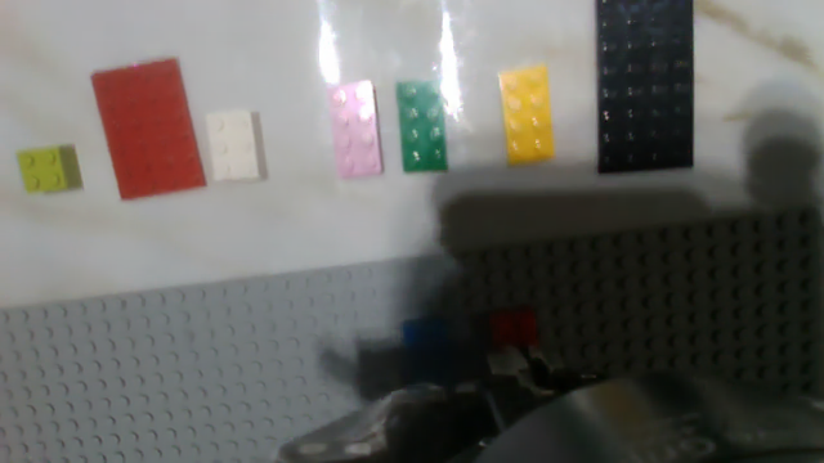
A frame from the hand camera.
Not the length, the width: how wide is the pink brick, in meters? Return JSON.
Answer:
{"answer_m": 0.015}
Can I get the width of the small red Lego block near x=138, y=90, in meters? Return JSON.
Answer:
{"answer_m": 0.031}
Okay, and how long is the small red Lego block near x=138, y=90, in meters? Return JSON.
Answer:
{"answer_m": 0.045}
